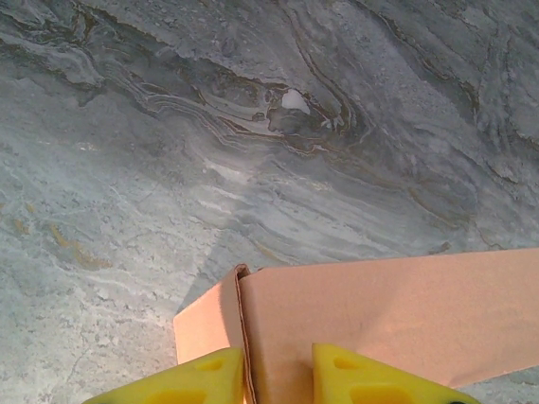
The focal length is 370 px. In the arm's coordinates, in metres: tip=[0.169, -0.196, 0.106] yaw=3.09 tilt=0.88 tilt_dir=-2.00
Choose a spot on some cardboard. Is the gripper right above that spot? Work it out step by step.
Cardboard: pixel (468, 317)
Spot straight below the gripper: (275, 367)
Offset right in the picture ≈ 0.066 m
Offset up in the picture ≈ 0.015 m
Picture right, in the arm's axes = (cos(yaw), sin(yaw)) = (cos(3.09), sin(3.09)) = (-0.999, 0.052)
Picture up, in the arm's axes = (-sin(yaw), cos(yaw)) = (-0.052, -0.999)
Move = offset right × picture right + offset up × picture up = 0.066 × (-0.999, 0.052) + 0.015 × (-0.052, -0.999) = (-0.067, -0.012) m
Target = tip + move = (0.169, -0.196) + (-0.067, -0.012) = (0.102, -0.208) m
Distance to move = √((-0.067)² + (-0.012)²) = 0.068 m
Lined up (within 0.02 m)? 0.068 ≥ 0.02, so no
